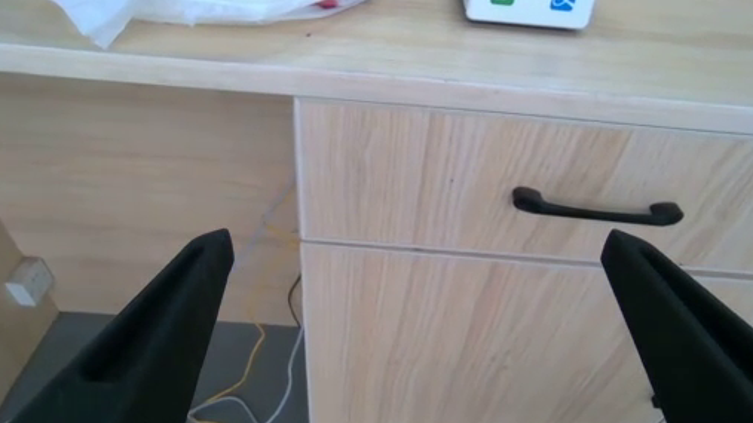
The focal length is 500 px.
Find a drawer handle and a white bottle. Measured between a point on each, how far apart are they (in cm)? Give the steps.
Drawer handle: at (664, 215), depth ≈ 35.5 cm
White bottle: at (490, 9), depth ≈ 36.6 cm
Gap across the image ≈ 19.5 cm
Depth gap = 36.6 - 35.5 = 1.1 cm
Straight-line distance = sqrt(gap across the image^2 + depth gap^2) = sqrt(19.5^2 + 1.1^2) = 19.5 cm
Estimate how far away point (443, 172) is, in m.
0.352
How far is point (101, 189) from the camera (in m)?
1.030
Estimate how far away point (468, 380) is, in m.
0.560
